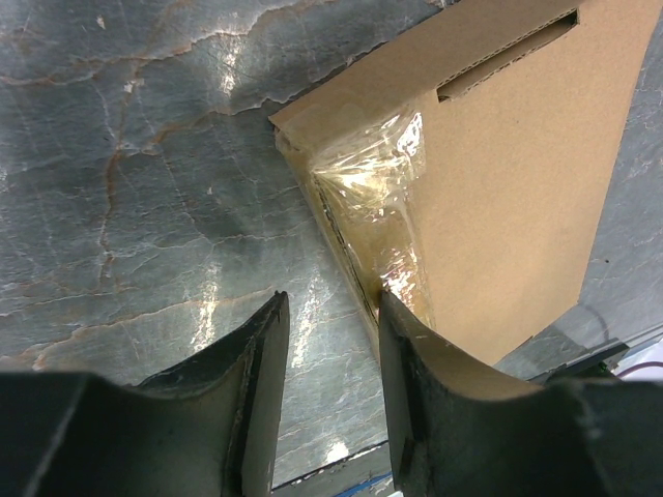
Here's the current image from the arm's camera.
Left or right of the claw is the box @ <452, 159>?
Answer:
right
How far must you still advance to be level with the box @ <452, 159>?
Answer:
about 0.7 inches
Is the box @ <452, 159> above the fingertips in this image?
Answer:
yes
